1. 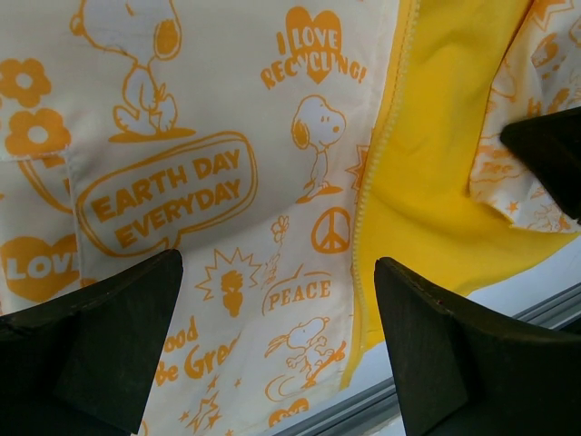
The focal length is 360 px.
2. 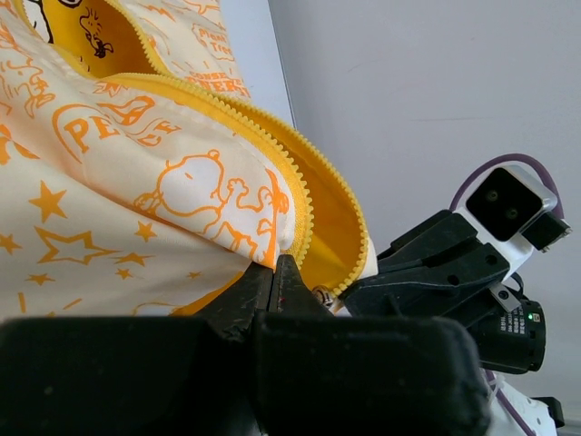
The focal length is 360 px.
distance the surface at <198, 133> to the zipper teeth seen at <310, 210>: 5.3 cm
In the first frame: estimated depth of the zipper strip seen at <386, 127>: 18.6 cm
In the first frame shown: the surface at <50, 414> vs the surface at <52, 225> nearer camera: the surface at <50, 414>
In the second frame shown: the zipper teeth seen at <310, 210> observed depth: 14.4 cm
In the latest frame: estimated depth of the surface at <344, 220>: 16.9 cm
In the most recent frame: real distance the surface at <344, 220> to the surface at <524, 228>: 15.3 cm
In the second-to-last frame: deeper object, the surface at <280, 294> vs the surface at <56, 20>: the surface at <280, 294>
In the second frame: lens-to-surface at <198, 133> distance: 13.5 cm
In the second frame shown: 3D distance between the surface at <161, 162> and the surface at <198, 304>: 5.6 cm
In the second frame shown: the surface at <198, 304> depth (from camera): 13.9 cm
